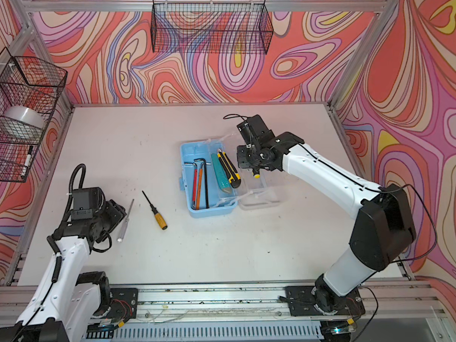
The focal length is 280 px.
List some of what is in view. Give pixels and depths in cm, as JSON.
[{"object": "black hex key", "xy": [206, 184], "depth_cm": 97.6}, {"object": "blue plastic toolbox", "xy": [210, 183], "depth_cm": 99.5}, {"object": "yellow black utility knife", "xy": [234, 177], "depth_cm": 90.0}, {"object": "red handled hex key", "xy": [195, 177], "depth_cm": 100.9}]
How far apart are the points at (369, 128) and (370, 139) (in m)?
0.042
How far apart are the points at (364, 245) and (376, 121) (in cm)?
67.9
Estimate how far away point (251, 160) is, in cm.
74.7
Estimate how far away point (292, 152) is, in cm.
59.0
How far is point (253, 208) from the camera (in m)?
0.910
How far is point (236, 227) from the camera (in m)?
0.888
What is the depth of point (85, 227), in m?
0.596
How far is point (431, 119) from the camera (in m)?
0.765
